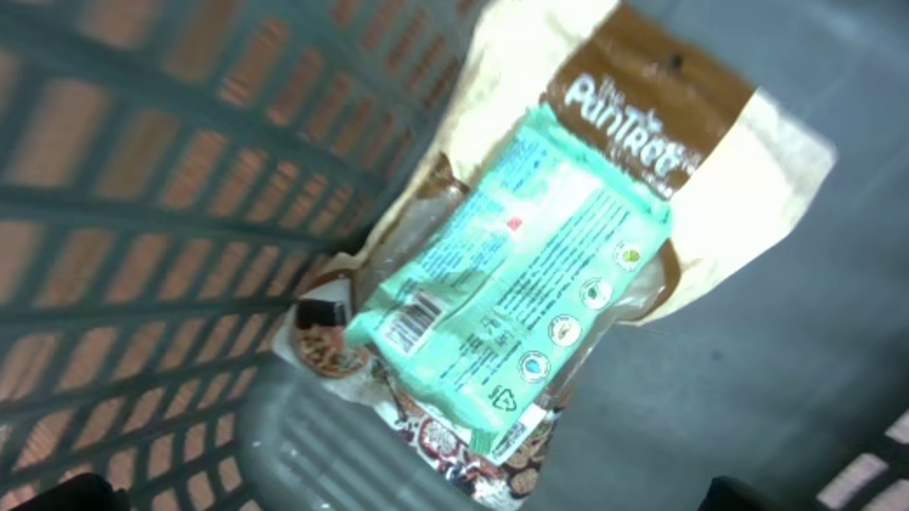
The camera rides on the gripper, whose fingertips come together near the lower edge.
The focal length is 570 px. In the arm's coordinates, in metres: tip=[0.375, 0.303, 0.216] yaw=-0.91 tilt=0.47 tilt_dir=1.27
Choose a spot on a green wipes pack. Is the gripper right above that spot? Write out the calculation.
Green wipes pack: pixel (477, 321)
Going straight down, the gripper lands at: (483, 369)
Gap right in the image ≈ -0.004 m
Gap up in the image ≈ 0.019 m
Image right, in the arm's axes = (cos(yaw), sin(yaw)) = (cos(-0.91), sin(-0.91)) = (0.614, -0.790)
Image up, in the arm's axes = (-sin(yaw), cos(yaw)) = (0.790, 0.614)
Move = gap right * image right + gap up * image up = -0.004 * (0.614, -0.790) + 0.019 * (0.790, 0.614) = (0.013, 0.015) m
Goal = tip + move = (0.375, 0.303) + (0.013, 0.015) = (0.388, 0.318) m
Distance to move = sqrt(0.013^2 + 0.015^2) = 0.01985 m
Lined up (within 0.02 m)? 0.01985 < 0.02, so yes
